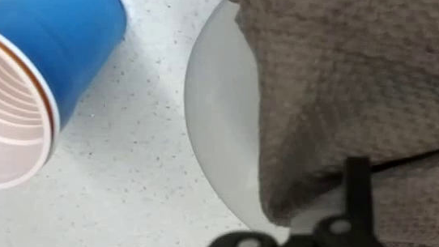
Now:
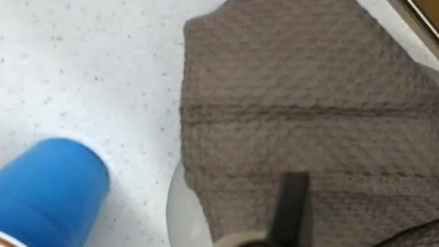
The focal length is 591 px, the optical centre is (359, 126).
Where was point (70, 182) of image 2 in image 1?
[86, 16]
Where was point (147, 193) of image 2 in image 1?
[162, 51]
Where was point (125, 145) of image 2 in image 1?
out of view
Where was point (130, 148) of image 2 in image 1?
out of view
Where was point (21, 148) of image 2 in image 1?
out of view
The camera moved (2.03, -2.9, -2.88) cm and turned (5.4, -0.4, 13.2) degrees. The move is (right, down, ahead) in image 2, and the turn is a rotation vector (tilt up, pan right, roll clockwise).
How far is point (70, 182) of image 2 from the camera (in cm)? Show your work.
Match in image 1: (86, 16)
Lens distortion: small
Without the rotation = (86, 16) rotated by (-5.4, 0.4, -13.2) degrees = (82, 136)
Disparity in y = 136 − 182 = -46 px
Pixels from centre = 136 − 126 = 10 px
Depth = (focal length × move down − pixels from centre × move ahead) ÷ disparity = (591 × (-2.9) − 10 × (-2.88)) ÷ (-46) = (-1713.9 − (-28.8)) ÷ (-46) = -1685.1 ÷ (-46) = 36.6 cm
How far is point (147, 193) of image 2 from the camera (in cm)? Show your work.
Match in image 1: (162, 51)
Lens distortion: small
Without the rotation = (162, 51) rotated by (-5.4, 0.4, -13.2) degrees = (162, 153)
Disparity in y = 153 − 193 = -40 px
Pixels from centre = 153 − 126 = 27 px
Depth = (focal length × move down − pixels from centre × move ahead) ÷ disparity = (591 × (-2.9) − 27 × (-2.88)) ÷ (-40) = (-1713.9 − (-77.76)) ÷ (-40) = -1636.14 ÷ (-40) = 40.9 cm
